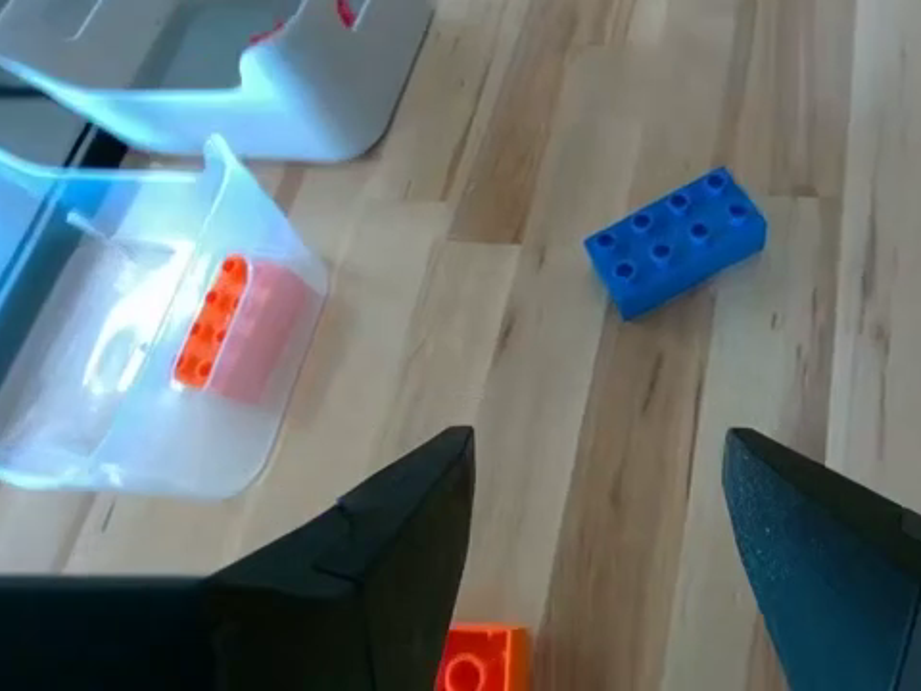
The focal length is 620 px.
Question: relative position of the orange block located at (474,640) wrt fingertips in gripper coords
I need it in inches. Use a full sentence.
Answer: For the jaws to reach the orange block located at (474,640), they need to travel 1.4in to the left, 4.1in down and 2.4in forward.

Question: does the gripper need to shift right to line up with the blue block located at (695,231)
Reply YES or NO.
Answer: YES.

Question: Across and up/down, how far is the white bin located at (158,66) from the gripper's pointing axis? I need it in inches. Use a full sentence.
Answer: In the gripper's own frame, pointing the fingers straight at the white bin located at (158,66) calls for a shift of 10.0in to the left and 3.6in up.

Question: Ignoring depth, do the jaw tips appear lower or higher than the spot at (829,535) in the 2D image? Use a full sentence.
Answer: The jaw tips are higher in the 2D image.

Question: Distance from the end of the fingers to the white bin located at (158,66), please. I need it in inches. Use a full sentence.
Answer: Distance from the claw tips to the white bin located at (158,66) is estimated at 16.4in.

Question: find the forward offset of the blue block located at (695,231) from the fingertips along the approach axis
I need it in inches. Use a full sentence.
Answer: Along where the gripper points, the separation between its tips and the blue block located at (695,231) is 5.6in.

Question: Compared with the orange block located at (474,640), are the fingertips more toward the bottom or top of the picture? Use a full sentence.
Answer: The fingertips are nearer the top of the picture than the orange block located at (474,640).

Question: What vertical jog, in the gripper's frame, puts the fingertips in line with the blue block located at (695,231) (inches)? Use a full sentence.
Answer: Looking through the wrist camera, the vertical separation between the gripper's forward line and the blue block located at (695,231) is 0.7in up.

